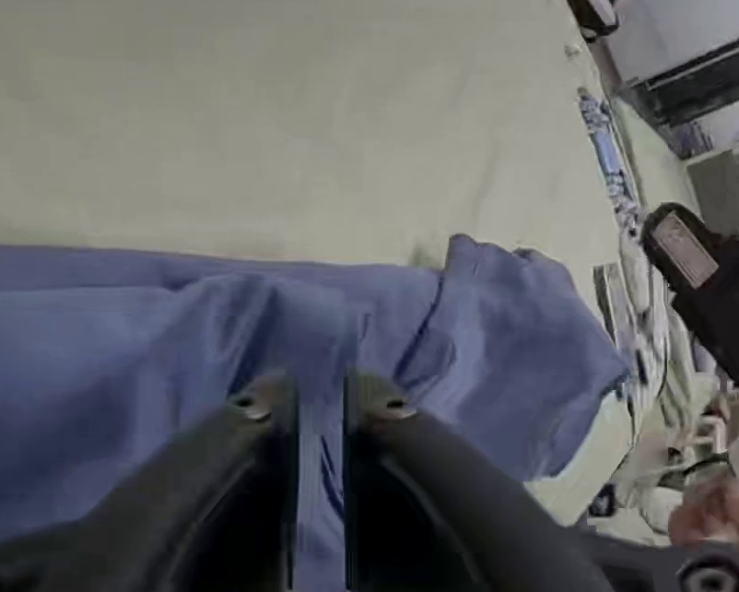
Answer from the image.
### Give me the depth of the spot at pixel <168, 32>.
Somewhere near 19.6 centimeters.

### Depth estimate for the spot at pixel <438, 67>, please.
About 38.2 centimeters from the camera.

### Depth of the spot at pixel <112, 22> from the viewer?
I'd say 17.5 centimeters.

